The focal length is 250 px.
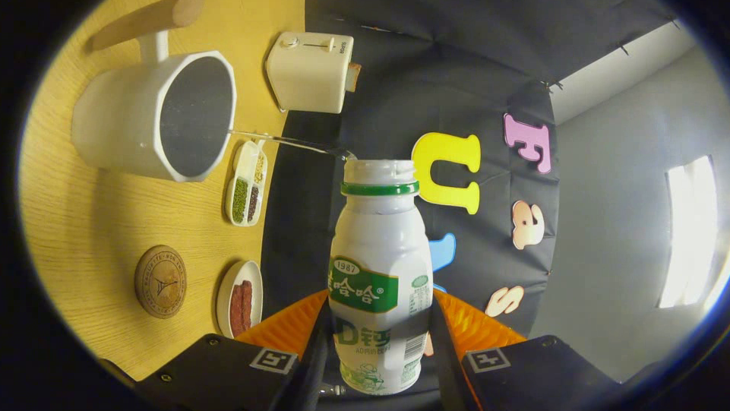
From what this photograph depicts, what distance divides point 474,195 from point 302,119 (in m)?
0.833

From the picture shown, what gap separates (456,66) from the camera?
1124 millimetres

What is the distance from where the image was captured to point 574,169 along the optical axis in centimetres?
185.2

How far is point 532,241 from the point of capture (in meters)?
1.057

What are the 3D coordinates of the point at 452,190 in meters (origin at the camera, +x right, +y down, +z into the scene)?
(0.372, -0.073, 1.018)

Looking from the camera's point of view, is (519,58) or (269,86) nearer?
(269,86)

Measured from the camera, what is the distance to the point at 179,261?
26.4 centimetres

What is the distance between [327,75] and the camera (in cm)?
56.1

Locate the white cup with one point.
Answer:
(153, 115)

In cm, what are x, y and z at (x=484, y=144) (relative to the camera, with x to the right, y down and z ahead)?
(59.2, -34.5, 110.7)

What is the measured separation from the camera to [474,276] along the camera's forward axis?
0.970 meters

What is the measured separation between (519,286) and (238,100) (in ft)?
4.548

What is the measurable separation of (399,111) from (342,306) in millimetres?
1083

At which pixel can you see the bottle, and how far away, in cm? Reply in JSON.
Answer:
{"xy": [380, 268], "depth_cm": 10.4}

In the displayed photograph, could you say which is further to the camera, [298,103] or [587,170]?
[587,170]

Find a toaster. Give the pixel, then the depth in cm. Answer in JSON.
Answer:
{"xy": [311, 71], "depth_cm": 54.1}

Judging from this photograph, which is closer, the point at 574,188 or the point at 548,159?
the point at 548,159

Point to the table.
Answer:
(90, 231)

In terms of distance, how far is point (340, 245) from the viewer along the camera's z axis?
0.113 m

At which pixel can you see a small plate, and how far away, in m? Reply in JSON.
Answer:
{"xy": [239, 298], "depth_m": 0.437}

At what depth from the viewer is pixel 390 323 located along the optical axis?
10.6 centimetres

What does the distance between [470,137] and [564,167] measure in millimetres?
1791
